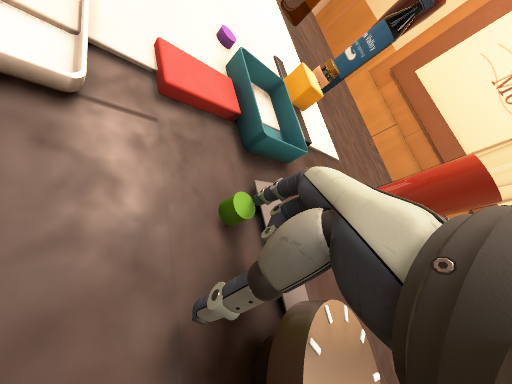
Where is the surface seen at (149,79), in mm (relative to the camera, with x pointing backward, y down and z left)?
(-183, -103, 98)

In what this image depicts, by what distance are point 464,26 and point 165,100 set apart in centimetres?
247.9

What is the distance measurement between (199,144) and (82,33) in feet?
0.35

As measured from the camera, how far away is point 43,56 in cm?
12.6

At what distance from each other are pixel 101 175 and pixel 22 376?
0.10 meters

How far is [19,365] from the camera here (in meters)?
0.08

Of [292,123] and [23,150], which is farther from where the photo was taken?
[292,123]

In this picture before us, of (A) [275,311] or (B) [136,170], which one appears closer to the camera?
(B) [136,170]

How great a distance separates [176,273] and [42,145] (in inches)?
4.25

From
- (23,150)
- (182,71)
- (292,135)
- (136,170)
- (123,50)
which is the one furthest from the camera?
(292,135)

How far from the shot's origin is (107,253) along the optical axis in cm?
11.5

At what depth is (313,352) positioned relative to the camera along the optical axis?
0.11 m

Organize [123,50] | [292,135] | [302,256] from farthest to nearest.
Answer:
[292,135], [123,50], [302,256]

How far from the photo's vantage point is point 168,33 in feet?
0.70

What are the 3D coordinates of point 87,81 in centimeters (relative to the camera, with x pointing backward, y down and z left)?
(-14.3, -7.9, 12.1)

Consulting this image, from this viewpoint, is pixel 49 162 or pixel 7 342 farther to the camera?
pixel 49 162

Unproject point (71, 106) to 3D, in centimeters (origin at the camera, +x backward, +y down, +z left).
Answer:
(-13.0, -5.6, 12.0)

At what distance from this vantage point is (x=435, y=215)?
60 mm

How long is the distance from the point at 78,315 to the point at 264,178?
200mm

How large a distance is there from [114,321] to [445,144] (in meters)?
2.19

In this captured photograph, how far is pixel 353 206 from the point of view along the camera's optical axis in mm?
71

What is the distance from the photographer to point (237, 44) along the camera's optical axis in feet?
1.08

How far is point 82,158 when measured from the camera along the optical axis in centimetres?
12.3
